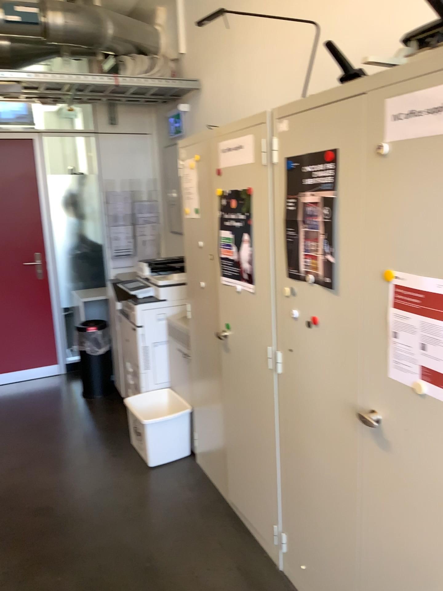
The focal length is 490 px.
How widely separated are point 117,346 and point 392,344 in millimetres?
3036

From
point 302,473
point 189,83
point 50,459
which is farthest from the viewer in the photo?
point 189,83

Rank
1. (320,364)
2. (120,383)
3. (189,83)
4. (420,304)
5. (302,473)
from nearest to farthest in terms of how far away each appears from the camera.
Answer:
(420,304)
(320,364)
(302,473)
(189,83)
(120,383)

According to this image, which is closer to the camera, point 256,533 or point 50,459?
point 256,533

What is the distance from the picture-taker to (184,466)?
9.78ft

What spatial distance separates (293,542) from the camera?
2039 mm

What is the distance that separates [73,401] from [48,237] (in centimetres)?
147

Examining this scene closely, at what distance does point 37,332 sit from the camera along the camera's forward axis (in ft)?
14.7

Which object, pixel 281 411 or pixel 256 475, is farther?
pixel 256 475

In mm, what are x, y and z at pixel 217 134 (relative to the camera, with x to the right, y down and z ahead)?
(-17, -702, 2230)

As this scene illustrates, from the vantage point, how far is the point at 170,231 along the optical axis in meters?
4.60

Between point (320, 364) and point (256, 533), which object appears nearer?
point (320, 364)

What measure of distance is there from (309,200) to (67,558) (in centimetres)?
190

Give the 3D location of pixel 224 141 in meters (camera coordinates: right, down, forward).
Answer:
(0.01, -0.65, 2.17)

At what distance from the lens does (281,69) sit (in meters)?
2.62

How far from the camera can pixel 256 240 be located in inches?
79.2

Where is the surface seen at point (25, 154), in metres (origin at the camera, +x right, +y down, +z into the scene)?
(-1.66, -1.14, 4.18)

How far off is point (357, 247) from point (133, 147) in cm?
355

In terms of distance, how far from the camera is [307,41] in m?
2.40

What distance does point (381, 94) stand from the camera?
4.17 feet

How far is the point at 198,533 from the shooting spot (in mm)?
2361

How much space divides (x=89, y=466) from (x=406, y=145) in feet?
8.52

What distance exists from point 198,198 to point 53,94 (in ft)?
5.27
